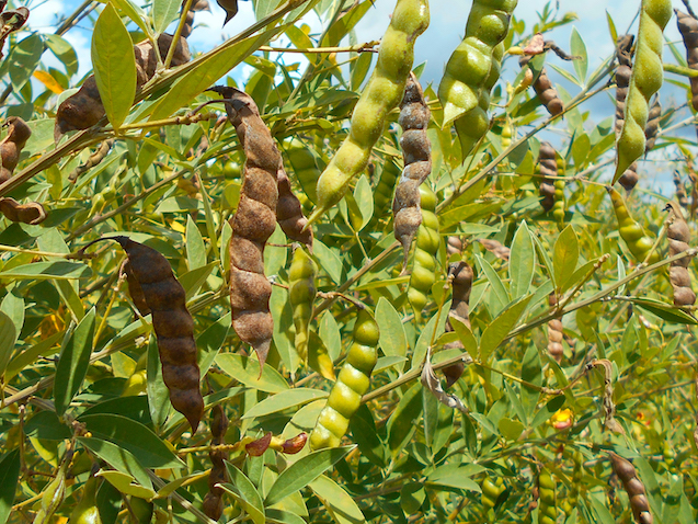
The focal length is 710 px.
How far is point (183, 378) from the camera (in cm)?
19.3
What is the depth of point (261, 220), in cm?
18.4
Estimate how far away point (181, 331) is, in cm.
19.1
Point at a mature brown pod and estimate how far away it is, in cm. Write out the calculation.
Location: (251, 221)
Edges: (244, 92), (262, 364)
Apparent size = √((262 − 244)² + (364 − 92)²) = 273 px
Actual size ≈ 7.1 cm
Distance = focal length × actual size ÷ apparent size = 710 × 7.1 ÷ 273 = 18.5 cm
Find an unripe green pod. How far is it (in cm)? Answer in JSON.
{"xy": [378, 89], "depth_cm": 19.2}
